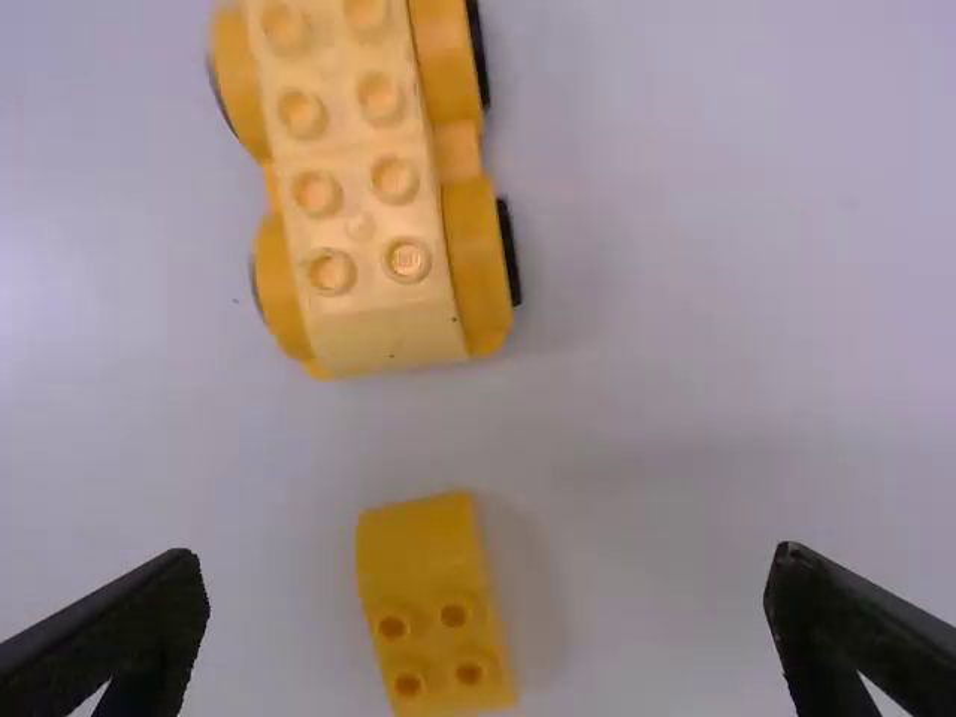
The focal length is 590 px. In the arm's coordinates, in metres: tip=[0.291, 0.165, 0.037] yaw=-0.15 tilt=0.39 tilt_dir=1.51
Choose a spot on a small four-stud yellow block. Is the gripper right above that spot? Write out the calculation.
Small four-stud yellow block: pixel (436, 599)
Spot straight below the gripper: (493, 469)
Gap right in the picture: about -0.014 m
Gap up in the picture: about -0.028 m
Picture right, in the arm's axes = (cos(yaw), sin(yaw)) = (cos(-0.15), sin(-0.15)) = (0.989, -0.149)
Picture up, in the arm's axes = (-sin(yaw), cos(yaw)) = (0.149, 0.989)
Move = gap right * picture right + gap up * picture up = -0.014 * (0.989, -0.149) + (-0.028) * (0.149, 0.989) = (-0.018, -0.026) m
Target = tip + move = (0.291, 0.165) + (-0.018, -0.026) = (0.273, 0.139) m
Length of the move = sqrt((-0.018)^2 + (-0.026)^2) = 0.032 m
Lined up (within 0.02 m)? 0.032 >= 0.02, so no
